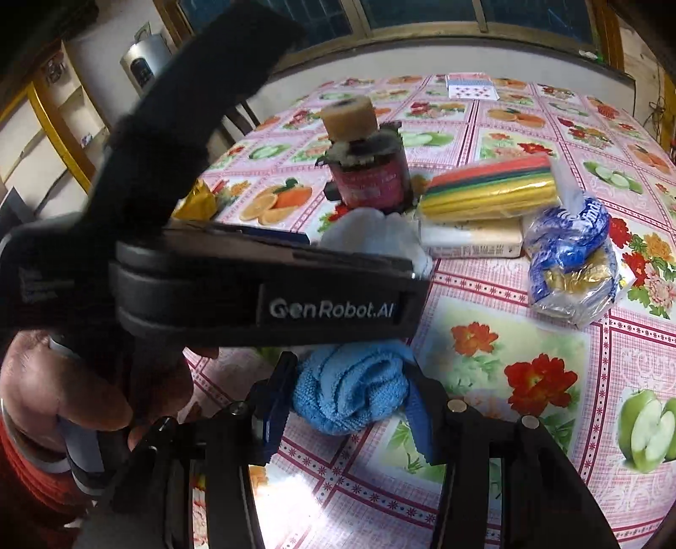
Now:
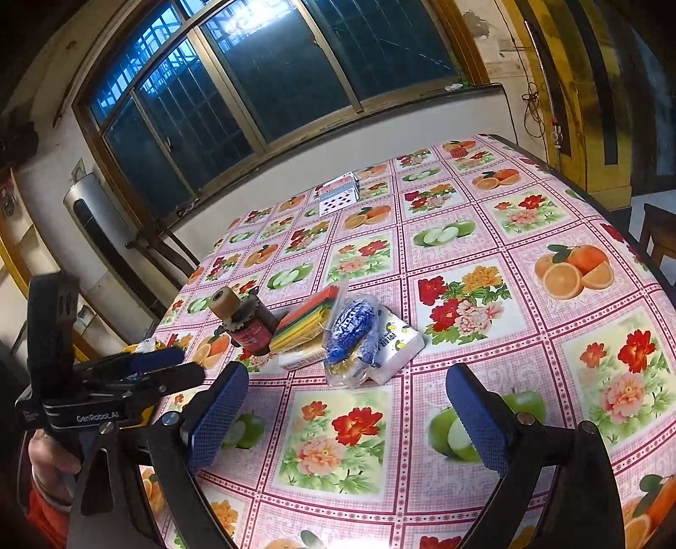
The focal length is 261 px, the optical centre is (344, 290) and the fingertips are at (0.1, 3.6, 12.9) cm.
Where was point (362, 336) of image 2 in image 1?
[600, 246]
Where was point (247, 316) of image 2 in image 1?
[386, 148]
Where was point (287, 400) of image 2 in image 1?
[422, 305]
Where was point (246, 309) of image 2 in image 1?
[381, 141]
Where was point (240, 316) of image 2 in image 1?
[368, 147]
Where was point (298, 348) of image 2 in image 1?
[463, 226]
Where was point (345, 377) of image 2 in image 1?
[573, 301]
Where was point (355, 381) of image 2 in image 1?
[585, 312]
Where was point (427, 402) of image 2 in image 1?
[623, 376]
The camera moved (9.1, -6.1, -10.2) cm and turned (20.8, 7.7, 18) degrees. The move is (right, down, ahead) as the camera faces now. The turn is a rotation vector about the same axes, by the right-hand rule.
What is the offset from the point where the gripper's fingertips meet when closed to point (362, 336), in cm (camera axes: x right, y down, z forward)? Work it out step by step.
In image 1: (600, 246)
Lens distortion: too large to triangulate
Estimated depth ~ 20.4 cm
Right of the camera = (x - centre x) * depth / focal length = (362 - 344) * 20.4 / 261 = 1.4 cm
Down from the camera = (y - centre y) * depth / focal length = (336 - 290) * 20.4 / 261 = 3.6 cm
Offset = (right, down, depth) - fingertips = (1.4, 3.6, 20.4) - (0.1, 3.6, 12.9) = (1.3, 0.0, 7.5) cm
Between the fingers? no
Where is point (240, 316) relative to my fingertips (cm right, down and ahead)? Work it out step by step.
In image 1: (368, 147)
Lens distortion: too large to triangulate
Estimated depth ~ 28.0 cm
Right of the camera ~ -11.9 cm
Down from the camera ~ 2.9 cm
Offset = (right, down, depth) - fingertips = (-11.9, 2.9, 28.0) - (0.1, 3.6, 12.9) = (-12.0, -0.7, 15.1) cm
Between the fingers? no
